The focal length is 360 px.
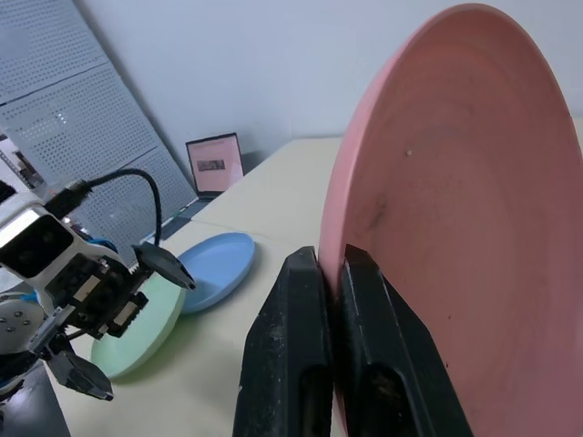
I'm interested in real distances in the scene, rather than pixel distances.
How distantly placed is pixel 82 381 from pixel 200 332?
264mm

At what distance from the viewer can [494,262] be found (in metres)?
0.16

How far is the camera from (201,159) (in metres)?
1.21

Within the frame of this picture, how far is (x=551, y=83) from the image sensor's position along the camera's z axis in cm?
15.5

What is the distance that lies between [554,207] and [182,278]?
9.03 inches

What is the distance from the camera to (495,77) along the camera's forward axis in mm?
145

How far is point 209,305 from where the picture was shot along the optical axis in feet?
1.67

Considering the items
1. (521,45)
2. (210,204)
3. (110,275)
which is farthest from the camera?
(210,204)

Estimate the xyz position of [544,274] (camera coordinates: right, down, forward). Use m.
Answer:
(0.126, 0.027, 0.175)

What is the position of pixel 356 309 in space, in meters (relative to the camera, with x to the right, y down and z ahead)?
(0.013, 0.017, 0.067)

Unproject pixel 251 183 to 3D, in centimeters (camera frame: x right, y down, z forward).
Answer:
(-8.2, -8.2, 84.1)

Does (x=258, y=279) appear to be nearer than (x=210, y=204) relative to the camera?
Yes

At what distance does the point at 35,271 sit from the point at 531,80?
29.2 centimetres

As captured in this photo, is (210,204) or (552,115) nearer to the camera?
(552,115)

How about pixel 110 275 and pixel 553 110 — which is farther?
pixel 110 275

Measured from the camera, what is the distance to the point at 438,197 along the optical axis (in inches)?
5.60

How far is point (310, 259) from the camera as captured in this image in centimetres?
8.1

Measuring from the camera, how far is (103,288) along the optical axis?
25.0 centimetres

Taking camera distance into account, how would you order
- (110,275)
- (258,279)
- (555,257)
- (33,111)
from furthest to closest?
1. (33,111)
2. (258,279)
3. (110,275)
4. (555,257)

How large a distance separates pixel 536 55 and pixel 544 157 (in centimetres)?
5.0

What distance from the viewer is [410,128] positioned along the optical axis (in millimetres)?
129

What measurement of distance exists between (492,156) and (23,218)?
0.27 metres

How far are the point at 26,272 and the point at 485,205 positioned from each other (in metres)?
0.27
